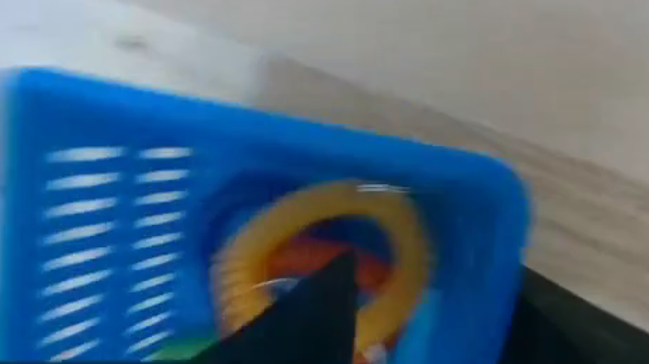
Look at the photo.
From the gripper's perspective, how far above or below its aim is the blue basket at x=128, y=159? I need it in millimeters.
Answer:
22 mm up
The gripper needs to line up with the blue basket at x=128, y=159; what side-to-side move does that take? I need it in millimeters.
Answer:
77 mm left
